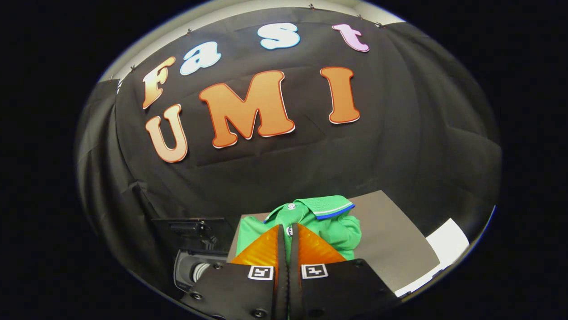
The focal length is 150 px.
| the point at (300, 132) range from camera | 634 millimeters |
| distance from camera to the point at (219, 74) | 509 millimeters |
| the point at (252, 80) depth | 531 millimeters |
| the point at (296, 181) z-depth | 729 millimeters |
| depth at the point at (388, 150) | 671 millimeters |
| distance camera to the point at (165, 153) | 641 millimeters |
